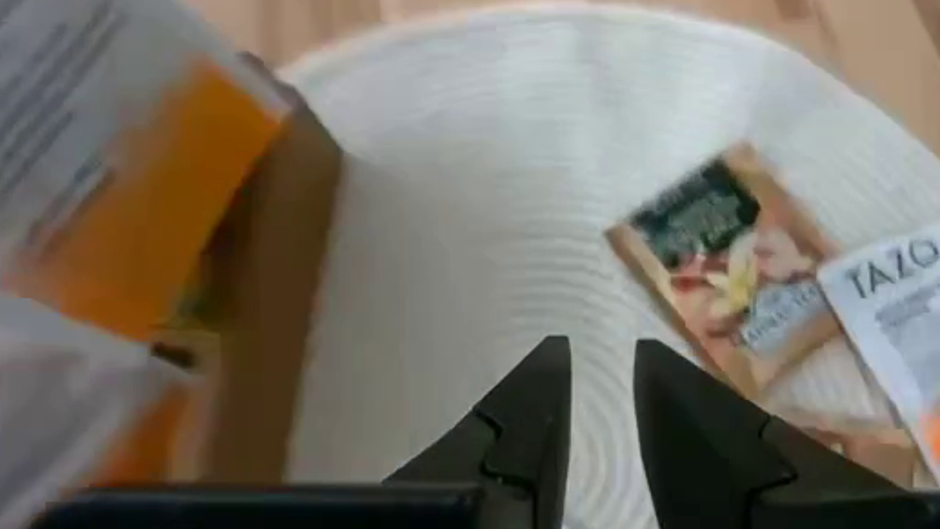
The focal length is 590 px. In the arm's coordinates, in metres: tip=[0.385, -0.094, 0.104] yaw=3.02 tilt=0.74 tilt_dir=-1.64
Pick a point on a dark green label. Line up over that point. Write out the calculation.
Dark green label: at (697, 215)
Where the gripper would land: (604, 430)
Error right in the picture ≈ 0.036 m
Error up in the picture ≈ 0.075 m
Picture right, in the arm's axes = (cos(yaw), sin(yaw)) = (cos(3.02), sin(3.02)) = (-0.993, 0.121)
Picture up, in the arm's axes = (-sin(yaw), cos(yaw)) = (-0.121, -0.993)
Move = error right × picture right + error up × picture up = 0.036 × (-0.993, 0.121) + 0.075 × (-0.121, -0.993) = (-0.045, -0.070) m
New position = tip + move = (0.385, -0.094) + (-0.045, -0.070) = (0.340, -0.164) m
Length of the move = √((-0.045)² + (-0.070)²) = 0.083 m
Lined up before moving (within 0.02 m)? 0.083 ≥ 0.02, so no
